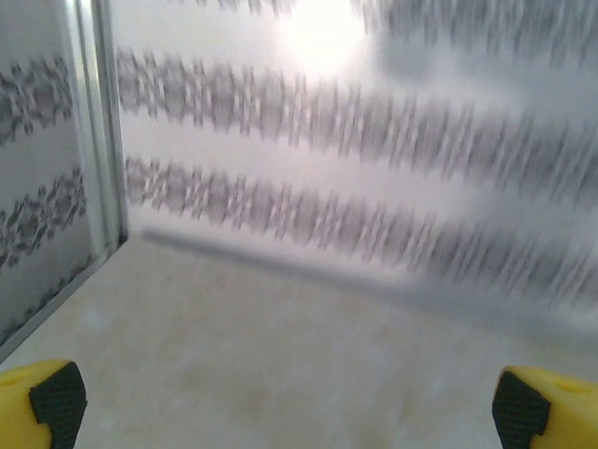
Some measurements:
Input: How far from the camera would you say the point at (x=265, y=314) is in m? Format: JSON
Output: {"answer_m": 0.483}
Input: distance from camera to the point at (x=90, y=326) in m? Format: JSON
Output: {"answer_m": 0.429}
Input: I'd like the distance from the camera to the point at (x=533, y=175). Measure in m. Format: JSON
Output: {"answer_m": 0.459}
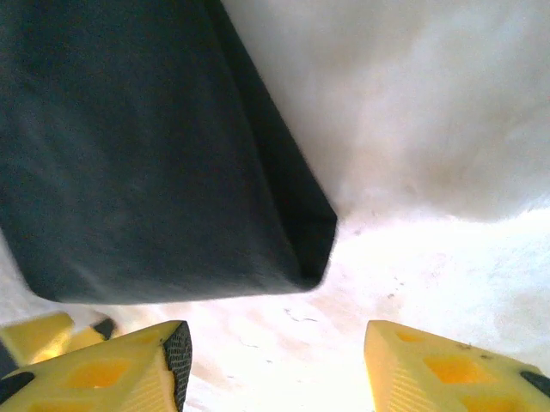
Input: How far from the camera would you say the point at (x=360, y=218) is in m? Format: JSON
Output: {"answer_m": 0.124}
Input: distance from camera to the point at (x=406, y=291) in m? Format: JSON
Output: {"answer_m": 0.130}
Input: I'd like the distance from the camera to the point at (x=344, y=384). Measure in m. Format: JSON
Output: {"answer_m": 0.177}
